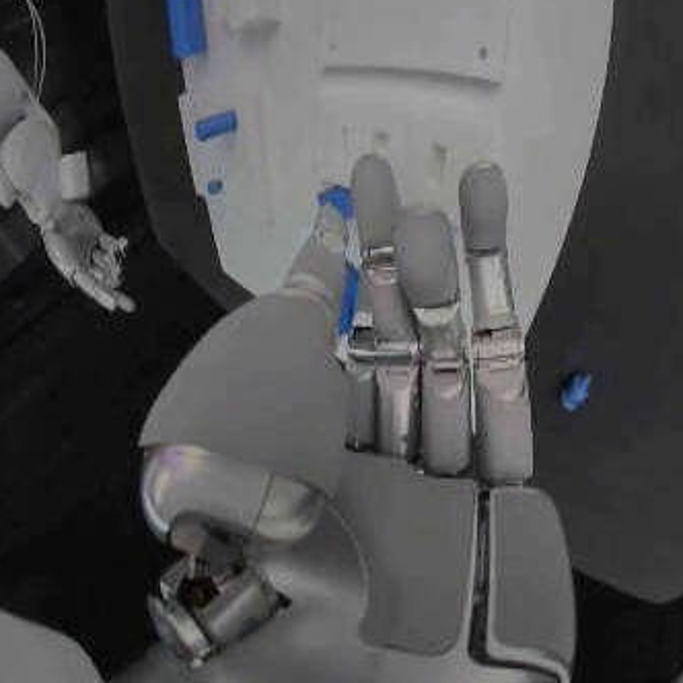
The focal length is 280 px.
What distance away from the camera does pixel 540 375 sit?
178 mm

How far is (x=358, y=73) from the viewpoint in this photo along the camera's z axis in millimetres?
140

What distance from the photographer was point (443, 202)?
0.486ft

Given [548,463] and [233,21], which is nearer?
[233,21]

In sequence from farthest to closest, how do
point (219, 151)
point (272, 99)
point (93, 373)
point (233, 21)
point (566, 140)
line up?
1. point (93, 373)
2. point (219, 151)
3. point (272, 99)
4. point (233, 21)
5. point (566, 140)

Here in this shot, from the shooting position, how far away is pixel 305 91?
0.17 metres

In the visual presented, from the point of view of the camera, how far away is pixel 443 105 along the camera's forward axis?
124 mm

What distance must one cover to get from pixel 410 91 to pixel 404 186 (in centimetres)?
4.6

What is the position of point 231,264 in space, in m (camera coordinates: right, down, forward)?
(-0.160, -0.087, 0.383)

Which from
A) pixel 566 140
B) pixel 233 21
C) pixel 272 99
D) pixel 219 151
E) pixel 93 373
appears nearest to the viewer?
pixel 566 140

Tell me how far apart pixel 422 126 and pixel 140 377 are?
0.90 meters

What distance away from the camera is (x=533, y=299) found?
5.99 inches

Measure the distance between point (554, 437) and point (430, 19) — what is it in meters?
0.25

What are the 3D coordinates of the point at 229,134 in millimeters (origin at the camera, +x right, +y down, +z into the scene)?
(-106, -153, 221)

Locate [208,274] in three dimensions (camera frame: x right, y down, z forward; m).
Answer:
(-0.245, -0.094, 0.479)

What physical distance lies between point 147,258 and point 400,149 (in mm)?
1392

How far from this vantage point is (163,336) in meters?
0.83

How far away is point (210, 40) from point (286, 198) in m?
0.15

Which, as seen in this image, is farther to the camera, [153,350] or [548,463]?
[153,350]

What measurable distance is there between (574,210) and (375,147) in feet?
0.40

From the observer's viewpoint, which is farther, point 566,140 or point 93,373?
point 93,373

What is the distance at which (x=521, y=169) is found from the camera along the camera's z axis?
0.12 metres

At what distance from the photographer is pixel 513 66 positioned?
95 mm
